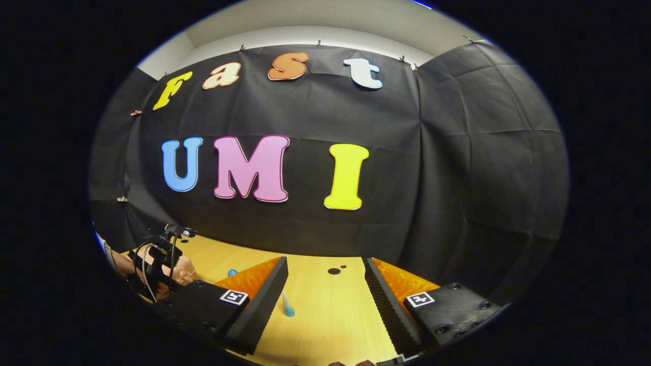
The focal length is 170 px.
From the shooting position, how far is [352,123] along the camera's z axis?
2.117ft

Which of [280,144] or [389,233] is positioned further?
[389,233]

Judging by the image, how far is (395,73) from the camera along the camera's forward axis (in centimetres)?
62.2

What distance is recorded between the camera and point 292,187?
2.178 ft

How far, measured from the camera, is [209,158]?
618mm

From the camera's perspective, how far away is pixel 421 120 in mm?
662

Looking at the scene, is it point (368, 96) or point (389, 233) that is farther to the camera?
point (389, 233)

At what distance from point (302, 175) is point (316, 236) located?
319mm

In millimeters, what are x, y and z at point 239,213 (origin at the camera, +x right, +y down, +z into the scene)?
(-405, 136, 671)

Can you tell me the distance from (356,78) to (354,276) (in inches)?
40.86

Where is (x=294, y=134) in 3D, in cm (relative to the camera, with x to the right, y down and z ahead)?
(-13.4, -24.8, 63.5)

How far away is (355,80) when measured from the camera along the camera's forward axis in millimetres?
620

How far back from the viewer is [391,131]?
0.660m

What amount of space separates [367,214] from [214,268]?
750 mm

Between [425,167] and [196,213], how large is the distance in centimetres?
119.6

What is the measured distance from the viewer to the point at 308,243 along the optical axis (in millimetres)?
720

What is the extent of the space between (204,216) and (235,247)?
257mm

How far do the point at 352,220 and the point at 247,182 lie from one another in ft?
1.635

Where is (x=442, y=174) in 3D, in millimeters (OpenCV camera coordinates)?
(531, -67, 604)

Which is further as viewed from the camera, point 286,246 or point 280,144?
point 286,246

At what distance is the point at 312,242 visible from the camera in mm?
720
